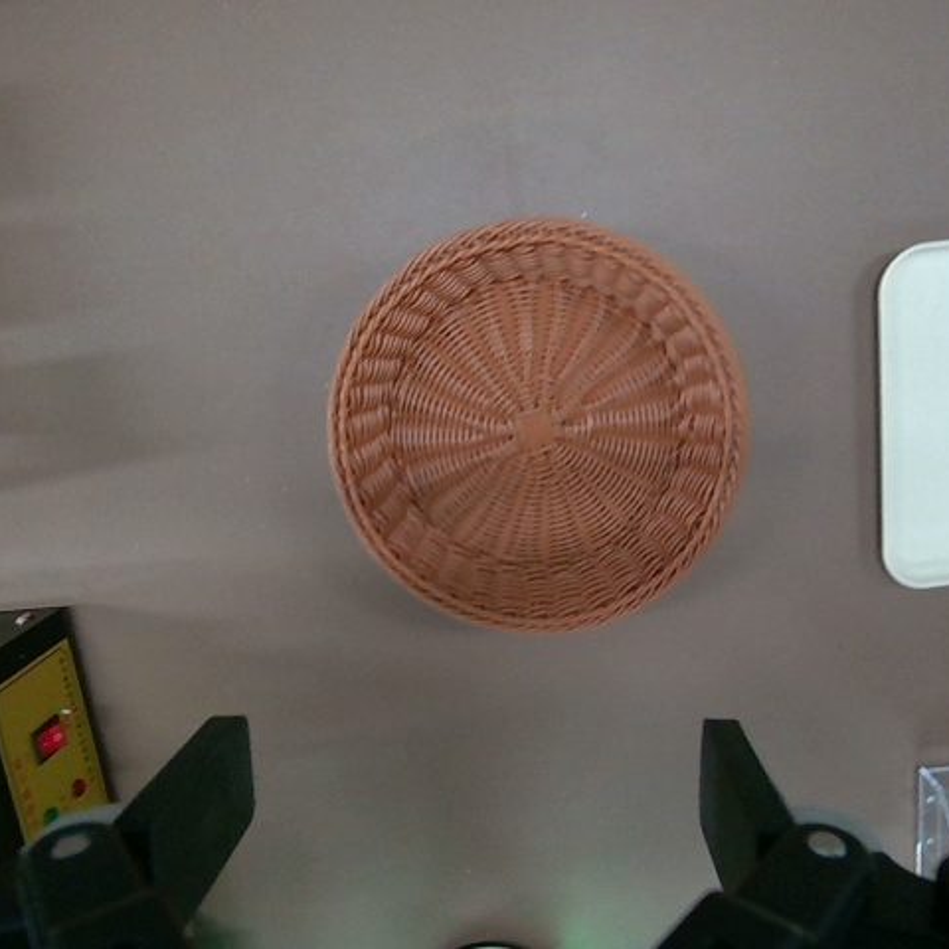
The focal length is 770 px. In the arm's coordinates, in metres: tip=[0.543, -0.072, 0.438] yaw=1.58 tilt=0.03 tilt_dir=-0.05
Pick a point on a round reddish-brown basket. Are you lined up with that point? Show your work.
Round reddish-brown basket: at (540, 410)
Where the gripper would land: (520, 442)
Error right in the image ≈ 0.015 m
Error up in the image ≈ 0.025 m
Image right, in the arm's axes = (cos(yaw), sin(yaw)) = (cos(1.58), sin(1.58)) = (-0.009, 1.000)
Image up, in the arm's axes = (-sin(yaw), cos(yaw)) = (-1.000, -0.009)
Move = error right · image right + error up · image up = 0.015 · (-0.009, 1.000) + 0.025 · (-1.000, -0.009) = (-0.025, 0.015) m
Goal = tip + move = (0.543, -0.072) + (-0.025, 0.015) = (0.518, -0.057) m
Distance to move = √((-0.025)² + 0.015²) = 0.029 m
Lined up (within 0.02 m)? 0.029 ≥ 0.02, so no
